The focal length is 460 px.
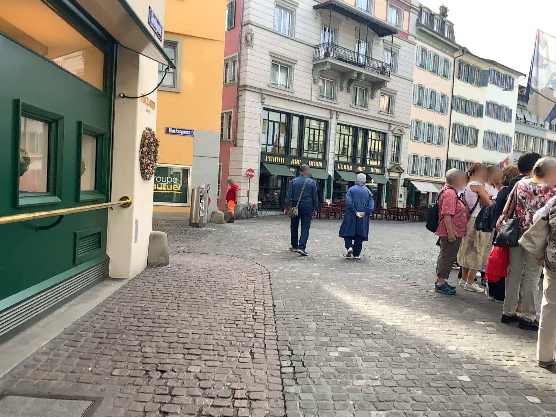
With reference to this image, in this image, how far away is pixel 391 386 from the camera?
307 cm

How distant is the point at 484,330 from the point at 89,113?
446 cm

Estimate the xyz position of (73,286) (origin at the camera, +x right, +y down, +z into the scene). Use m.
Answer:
(-1.95, 0.76, 4.53)

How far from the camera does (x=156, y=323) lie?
165 inches

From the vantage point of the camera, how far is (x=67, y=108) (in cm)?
428

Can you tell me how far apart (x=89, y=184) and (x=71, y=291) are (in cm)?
113

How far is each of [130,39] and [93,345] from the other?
110 inches

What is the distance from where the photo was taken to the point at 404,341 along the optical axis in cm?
397

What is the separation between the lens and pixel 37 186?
414 centimetres

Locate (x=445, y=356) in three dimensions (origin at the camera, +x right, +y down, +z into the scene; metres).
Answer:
(1.34, 1.15, 3.62)

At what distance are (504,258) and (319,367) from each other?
2.33 meters

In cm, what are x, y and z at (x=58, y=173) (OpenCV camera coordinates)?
(-195, -32, 420)

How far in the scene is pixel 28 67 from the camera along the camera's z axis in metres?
3.58

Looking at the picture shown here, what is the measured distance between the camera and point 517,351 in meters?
3.76

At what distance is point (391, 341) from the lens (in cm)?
397

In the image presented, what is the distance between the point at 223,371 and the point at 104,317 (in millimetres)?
1534

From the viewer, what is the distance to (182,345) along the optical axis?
3.71 meters

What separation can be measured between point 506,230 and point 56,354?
4.07 metres
